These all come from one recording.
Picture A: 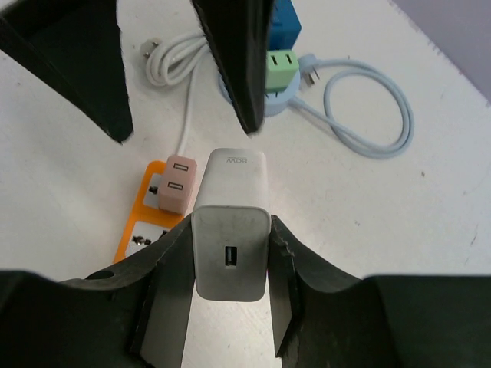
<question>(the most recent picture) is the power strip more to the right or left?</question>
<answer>left</answer>
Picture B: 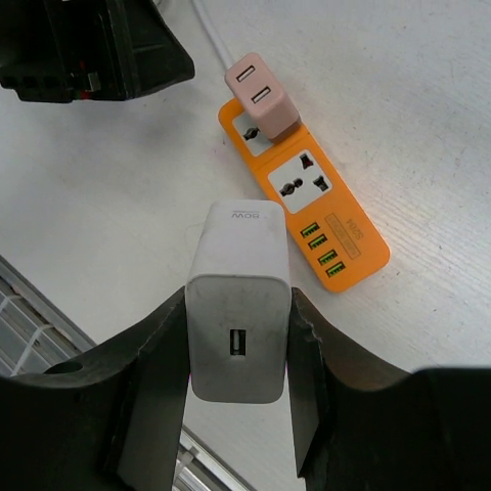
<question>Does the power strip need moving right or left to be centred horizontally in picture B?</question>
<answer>left</answer>
